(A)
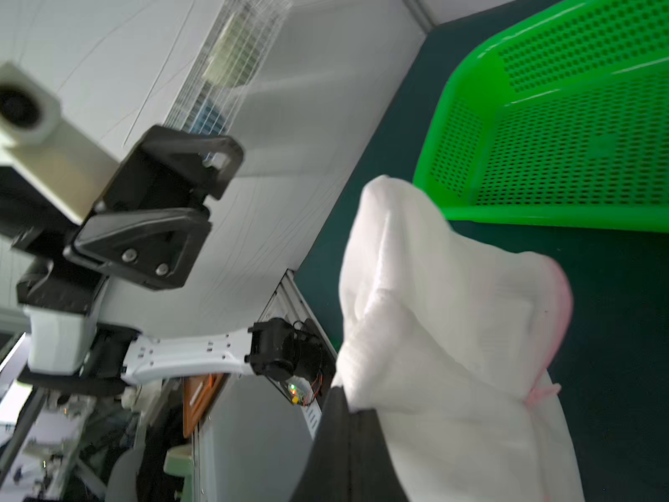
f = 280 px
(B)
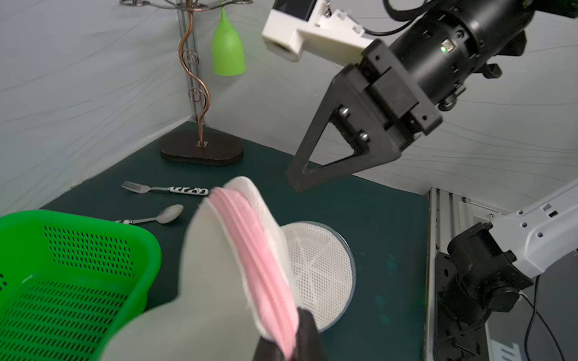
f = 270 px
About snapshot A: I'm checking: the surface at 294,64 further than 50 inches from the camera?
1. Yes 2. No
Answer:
2
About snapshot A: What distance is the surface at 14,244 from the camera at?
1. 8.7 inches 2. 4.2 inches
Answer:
1
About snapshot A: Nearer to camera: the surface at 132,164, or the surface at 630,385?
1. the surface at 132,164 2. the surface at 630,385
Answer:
1
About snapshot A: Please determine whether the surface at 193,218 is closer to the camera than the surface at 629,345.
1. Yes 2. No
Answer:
1
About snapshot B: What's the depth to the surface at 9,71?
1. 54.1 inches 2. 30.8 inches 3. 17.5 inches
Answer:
3
